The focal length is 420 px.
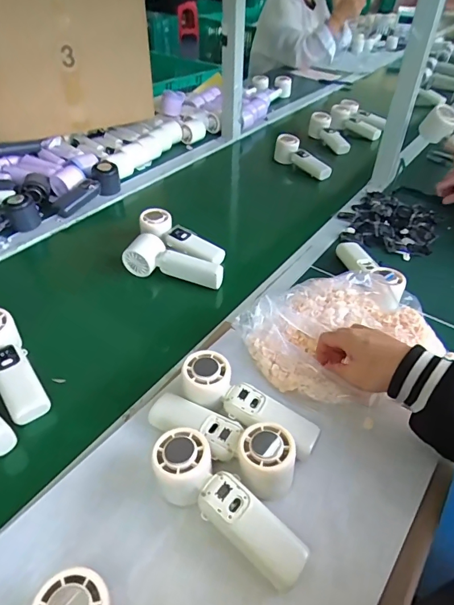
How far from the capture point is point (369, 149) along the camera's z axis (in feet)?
3.970

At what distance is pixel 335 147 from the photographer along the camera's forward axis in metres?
1.124

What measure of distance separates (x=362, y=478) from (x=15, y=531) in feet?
1.134

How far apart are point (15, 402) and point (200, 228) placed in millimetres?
1505

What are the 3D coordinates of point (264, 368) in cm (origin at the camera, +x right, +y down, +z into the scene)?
(4.7, 8.3, 52.7)

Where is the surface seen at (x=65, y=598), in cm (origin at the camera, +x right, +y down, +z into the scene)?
(-11.9, 21.8, 30.7)

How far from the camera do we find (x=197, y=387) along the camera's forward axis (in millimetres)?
461

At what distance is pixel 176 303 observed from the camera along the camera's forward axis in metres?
0.761

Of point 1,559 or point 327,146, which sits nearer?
point 1,559

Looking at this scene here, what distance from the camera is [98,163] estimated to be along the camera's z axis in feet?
2.955

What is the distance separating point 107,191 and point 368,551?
2.604 ft

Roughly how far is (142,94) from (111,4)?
20.9 cm

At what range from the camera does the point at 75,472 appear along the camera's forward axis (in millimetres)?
427

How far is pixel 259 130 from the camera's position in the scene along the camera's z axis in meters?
1.292

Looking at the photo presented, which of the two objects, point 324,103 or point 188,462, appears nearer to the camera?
point 188,462

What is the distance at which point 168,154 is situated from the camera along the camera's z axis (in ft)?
3.499

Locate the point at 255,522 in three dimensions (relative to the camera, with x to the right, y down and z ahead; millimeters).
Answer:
(26, 196, 371)

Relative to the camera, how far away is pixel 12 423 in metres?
0.475

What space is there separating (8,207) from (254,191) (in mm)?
957

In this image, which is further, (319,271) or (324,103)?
(324,103)

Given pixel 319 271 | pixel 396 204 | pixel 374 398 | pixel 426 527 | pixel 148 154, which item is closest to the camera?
pixel 426 527

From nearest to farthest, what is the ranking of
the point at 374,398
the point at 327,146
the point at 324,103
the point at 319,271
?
the point at 374,398
the point at 319,271
the point at 327,146
the point at 324,103

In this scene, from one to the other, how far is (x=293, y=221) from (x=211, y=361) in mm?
1178
